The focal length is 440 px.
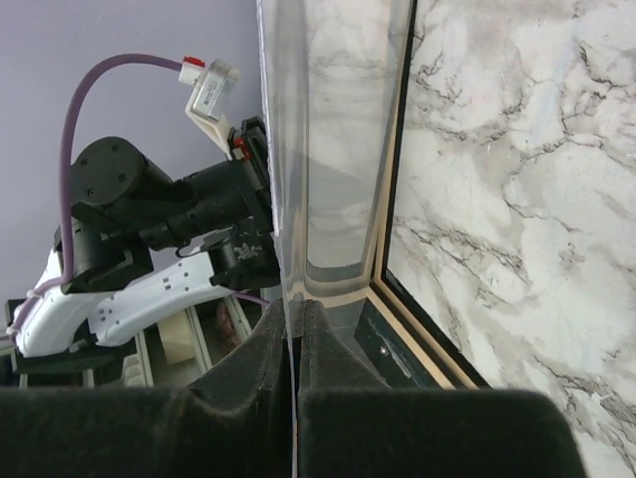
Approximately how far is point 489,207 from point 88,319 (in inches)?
20.27

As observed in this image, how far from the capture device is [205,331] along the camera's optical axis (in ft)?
9.870

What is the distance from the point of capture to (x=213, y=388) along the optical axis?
73mm

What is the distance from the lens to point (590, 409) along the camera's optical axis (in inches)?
10.24

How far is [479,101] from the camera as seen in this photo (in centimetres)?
28.6

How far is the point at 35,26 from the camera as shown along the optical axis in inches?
22.90

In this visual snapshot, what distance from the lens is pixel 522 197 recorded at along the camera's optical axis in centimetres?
27.2

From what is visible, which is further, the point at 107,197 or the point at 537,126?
the point at 107,197

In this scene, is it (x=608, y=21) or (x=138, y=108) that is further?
(x=138, y=108)

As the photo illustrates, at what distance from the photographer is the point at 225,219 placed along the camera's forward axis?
0.404m

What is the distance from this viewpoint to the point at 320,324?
11.3 cm

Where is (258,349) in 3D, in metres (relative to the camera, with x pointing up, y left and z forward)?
(-0.024, 0.013, 0.096)

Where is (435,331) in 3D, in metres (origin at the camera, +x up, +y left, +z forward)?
(-0.085, -0.108, 0.400)

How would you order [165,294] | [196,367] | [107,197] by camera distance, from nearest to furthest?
1. [107,197]
2. [165,294]
3. [196,367]

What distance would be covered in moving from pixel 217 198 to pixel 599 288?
0.296 meters

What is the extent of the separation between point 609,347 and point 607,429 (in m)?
0.054

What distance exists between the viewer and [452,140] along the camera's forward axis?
0.320m

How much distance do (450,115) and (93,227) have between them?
0.296 meters

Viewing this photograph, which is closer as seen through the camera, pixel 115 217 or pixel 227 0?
pixel 115 217

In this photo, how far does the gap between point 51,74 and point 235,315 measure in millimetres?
2458

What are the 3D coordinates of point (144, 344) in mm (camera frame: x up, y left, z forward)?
(-664, 1093, 2730)

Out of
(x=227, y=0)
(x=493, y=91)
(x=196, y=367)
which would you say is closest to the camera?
(x=493, y=91)

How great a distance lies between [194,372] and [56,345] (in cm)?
245.7
